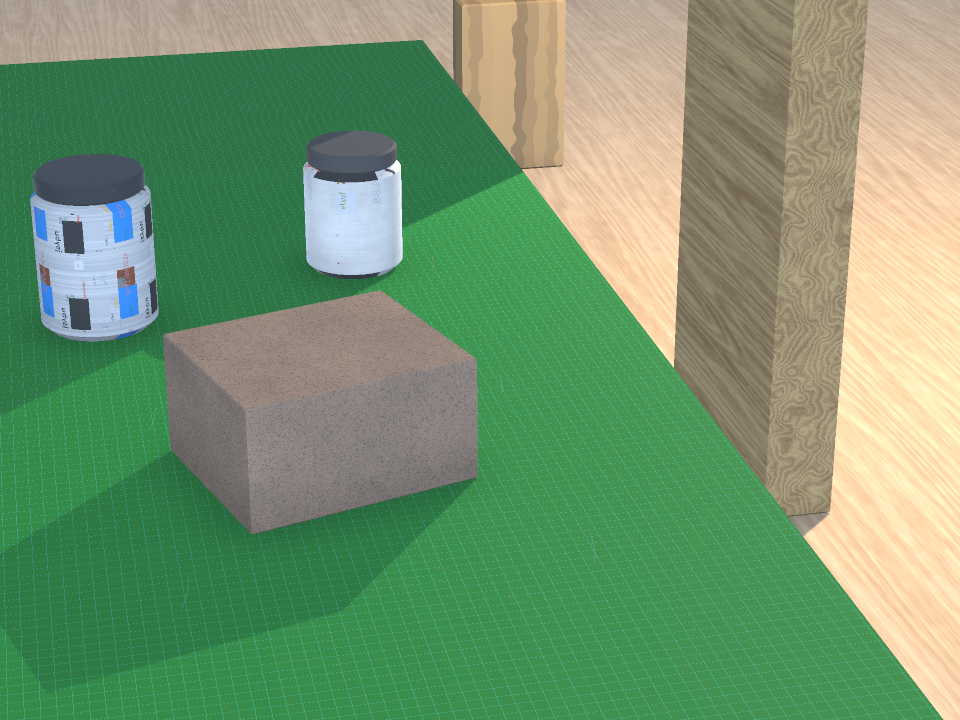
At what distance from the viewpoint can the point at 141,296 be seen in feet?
5.145

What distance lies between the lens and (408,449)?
132.1cm

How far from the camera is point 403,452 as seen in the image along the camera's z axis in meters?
1.320

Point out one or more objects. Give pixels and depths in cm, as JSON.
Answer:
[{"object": "jar", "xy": [94, 247], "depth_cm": 153.2}]

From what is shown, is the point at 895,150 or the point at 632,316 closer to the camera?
the point at 632,316

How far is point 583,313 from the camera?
1618mm

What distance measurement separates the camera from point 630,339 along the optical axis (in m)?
1.570

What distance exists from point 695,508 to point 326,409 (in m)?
0.244

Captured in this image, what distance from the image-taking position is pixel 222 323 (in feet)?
4.517

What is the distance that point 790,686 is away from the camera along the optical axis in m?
1.127

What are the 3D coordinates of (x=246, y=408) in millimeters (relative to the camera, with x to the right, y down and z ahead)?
(-142, 29, 1254)

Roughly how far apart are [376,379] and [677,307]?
1.789m

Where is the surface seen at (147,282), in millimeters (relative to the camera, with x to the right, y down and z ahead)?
(-253, -59, 1572)

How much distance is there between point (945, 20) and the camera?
518.9cm

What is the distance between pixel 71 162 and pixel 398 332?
0.356 metres

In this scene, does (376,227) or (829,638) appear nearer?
(829,638)

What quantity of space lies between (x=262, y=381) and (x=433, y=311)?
35.0 cm

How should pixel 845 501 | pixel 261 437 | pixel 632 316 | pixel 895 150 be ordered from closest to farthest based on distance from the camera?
pixel 261 437 → pixel 632 316 → pixel 845 501 → pixel 895 150
